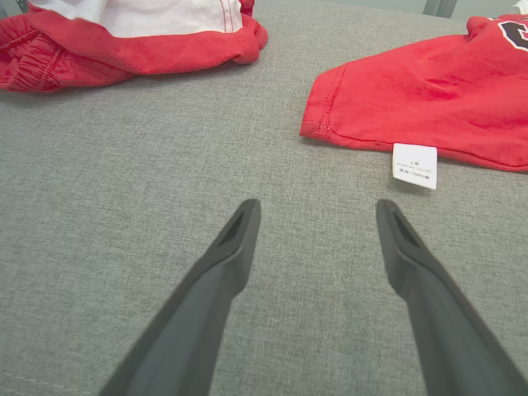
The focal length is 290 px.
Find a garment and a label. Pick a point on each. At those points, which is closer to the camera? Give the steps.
Garment: pixel (493, 107), depth ≈ 20.2 cm
Label: pixel (415, 165), depth ≈ 17.1 cm
Depths: 17.1 < 20.2
Answer: label
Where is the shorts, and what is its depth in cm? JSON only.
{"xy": [108, 36], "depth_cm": 19.2}
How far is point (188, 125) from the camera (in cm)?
19.5
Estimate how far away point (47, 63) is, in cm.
19.0
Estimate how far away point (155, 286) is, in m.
0.14
